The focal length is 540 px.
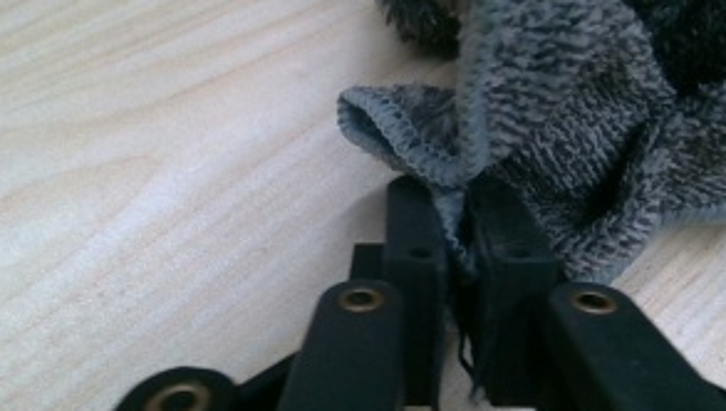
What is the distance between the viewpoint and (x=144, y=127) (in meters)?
0.128

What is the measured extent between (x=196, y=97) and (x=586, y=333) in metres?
0.105

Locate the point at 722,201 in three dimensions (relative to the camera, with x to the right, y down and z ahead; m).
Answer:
(0.063, -0.001, 0.090)

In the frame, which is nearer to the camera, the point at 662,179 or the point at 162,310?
the point at 662,179

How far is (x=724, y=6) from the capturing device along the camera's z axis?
3.49 inches

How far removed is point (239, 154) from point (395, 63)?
0.046 metres

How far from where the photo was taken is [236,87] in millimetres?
133

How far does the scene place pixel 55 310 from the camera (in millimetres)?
111

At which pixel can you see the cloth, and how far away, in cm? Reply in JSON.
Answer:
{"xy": [670, 53], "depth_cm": 9.7}

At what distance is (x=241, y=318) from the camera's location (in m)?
0.110

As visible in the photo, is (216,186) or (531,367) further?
(216,186)

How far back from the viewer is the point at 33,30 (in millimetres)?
140

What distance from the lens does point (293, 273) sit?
0.373ft

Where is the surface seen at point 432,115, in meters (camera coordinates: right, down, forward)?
(0.012, -0.016, 0.094)

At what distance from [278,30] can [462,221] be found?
0.265ft

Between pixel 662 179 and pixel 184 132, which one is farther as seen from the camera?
pixel 184 132

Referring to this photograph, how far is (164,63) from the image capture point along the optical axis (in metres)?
0.137
